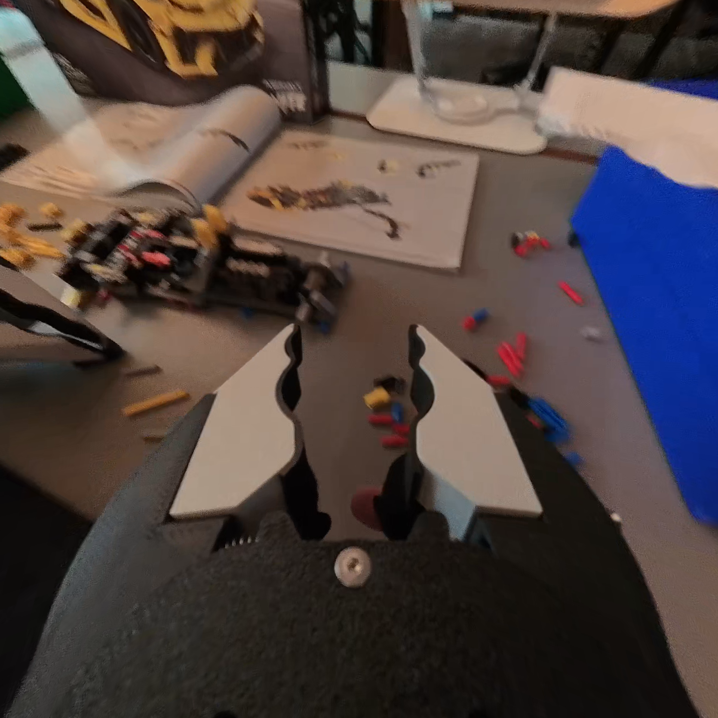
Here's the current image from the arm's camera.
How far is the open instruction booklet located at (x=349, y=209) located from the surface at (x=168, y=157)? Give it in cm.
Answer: 18.7 cm.
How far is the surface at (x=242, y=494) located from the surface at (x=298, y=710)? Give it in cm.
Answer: 3.5 cm.
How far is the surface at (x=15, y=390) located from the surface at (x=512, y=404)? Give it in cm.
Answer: 31.5 cm.
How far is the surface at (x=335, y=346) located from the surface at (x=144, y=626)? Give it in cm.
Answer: 19.2 cm.
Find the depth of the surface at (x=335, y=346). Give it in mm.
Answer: 229 mm.
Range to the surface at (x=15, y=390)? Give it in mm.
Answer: 214 mm.
